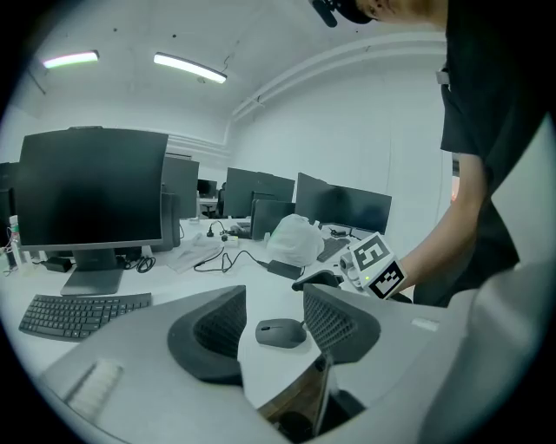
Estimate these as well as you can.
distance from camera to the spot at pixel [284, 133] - 196.7 cm
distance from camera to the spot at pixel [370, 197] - 101.9 cm
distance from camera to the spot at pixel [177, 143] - 234.2 cm
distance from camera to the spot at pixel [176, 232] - 48.8 cm
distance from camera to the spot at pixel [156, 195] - 28.7 cm
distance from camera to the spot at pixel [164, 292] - 27.2 cm
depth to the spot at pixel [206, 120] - 234.7 cm
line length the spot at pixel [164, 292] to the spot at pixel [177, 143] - 353.1 cm
